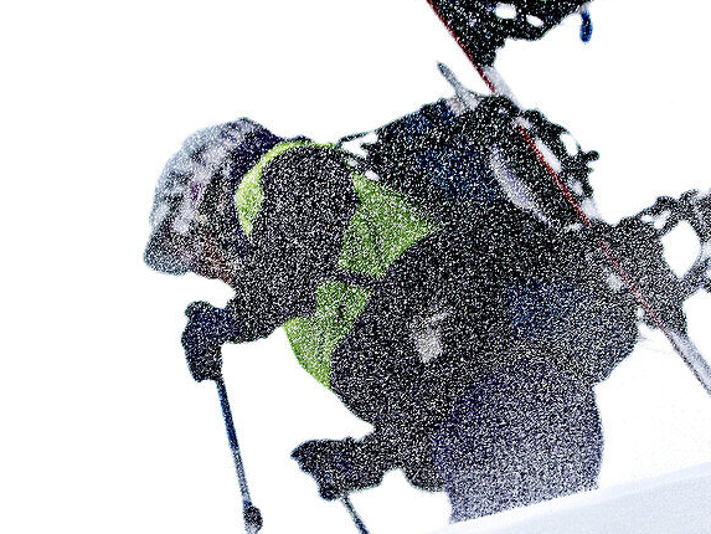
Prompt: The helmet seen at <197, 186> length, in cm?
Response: Approximately 30.0 cm.

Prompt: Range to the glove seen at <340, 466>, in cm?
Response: Approximately 183.6 cm.

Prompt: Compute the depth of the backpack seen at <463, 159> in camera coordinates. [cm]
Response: Approximately 179.2 cm.

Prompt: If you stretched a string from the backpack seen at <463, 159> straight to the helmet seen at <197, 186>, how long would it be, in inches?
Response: Approximately 18.1 in.

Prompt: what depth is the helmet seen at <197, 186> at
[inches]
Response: Approximately 74.2 in.

